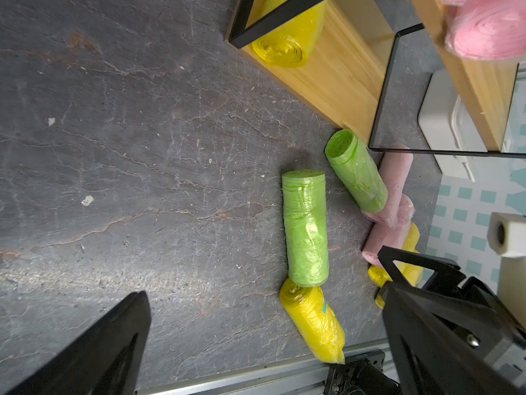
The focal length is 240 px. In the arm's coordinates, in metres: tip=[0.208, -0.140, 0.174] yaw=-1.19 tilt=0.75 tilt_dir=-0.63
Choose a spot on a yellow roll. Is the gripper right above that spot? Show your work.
Yellow roll: pixel (304, 303)
Where the gripper would land: (153, 216)
Error right in the picture ≈ 0.159 m
Error up in the picture ≈ -0.122 m
Picture right, in the arm's axes = (cos(yaw), sin(yaw)) = (cos(-1.19), sin(-1.19)) = (0.372, -0.928)
Picture up, in the arm's axes = (-sin(yaw), cos(yaw)) = (0.928, 0.372)
Move = error right × picture right + error up × picture up = 0.159 × (0.372, -0.928) + (-0.122) × (0.928, 0.372) = (-0.054, -0.193) m
Goal = tip + move = (0.208, -0.140) + (-0.054, -0.193) = (0.154, -0.333) m
Length of the move = √((-0.054)² + (-0.193)²) = 0.200 m
Lined up (within 0.02 m)? 0.200 ≥ 0.02, so no
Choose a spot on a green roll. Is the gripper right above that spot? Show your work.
Green roll: pixel (302, 182)
Where the gripper would land: (153, 216)
Error right in the picture ≈ 0.153 m
Error up in the picture ≈ 0.019 m
Picture right, in the arm's axes = (cos(yaw), sin(yaw)) = (cos(-1.19), sin(-1.19)) = (0.372, -0.928)
Picture up, in the arm's axes = (-sin(yaw), cos(yaw)) = (0.928, 0.372)
Move = error right × picture right + error up × picture up = 0.153 × (0.372, -0.928) + 0.019 × (0.928, 0.372) = (0.075, -0.135) m
Goal = tip + move = (0.208, -0.140) + (0.075, -0.135) = (0.283, -0.275) m
Length of the move = √(0.075² + (-0.135)²) = 0.154 m
Lined up (within 0.02 m)? 0.154 ≥ 0.02, so no
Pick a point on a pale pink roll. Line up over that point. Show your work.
Pale pink roll: pixel (386, 236)
Where the gripper would land: (153, 216)
Error right in the picture ≈ 0.370 m
Error up in the picture ≈ -0.090 m
Picture right, in the arm's axes = (cos(yaw), sin(yaw)) = (cos(-1.19), sin(-1.19)) = (0.372, -0.928)
Picture up, in the arm's axes = (-sin(yaw), cos(yaw)) = (0.928, 0.372)
Move = error right × picture right + error up × picture up = 0.370 × (0.372, -0.928) + (-0.090) × (0.928, 0.372) = (0.054, -0.377) m
Goal = tip + move = (0.208, -0.140) + (0.054, -0.377) = (0.262, -0.517) m
Length of the move = √(0.054² + (-0.377)²) = 0.381 m
Lined up to begin with (within 0.02 m)? 0.381 ≥ 0.02, so no
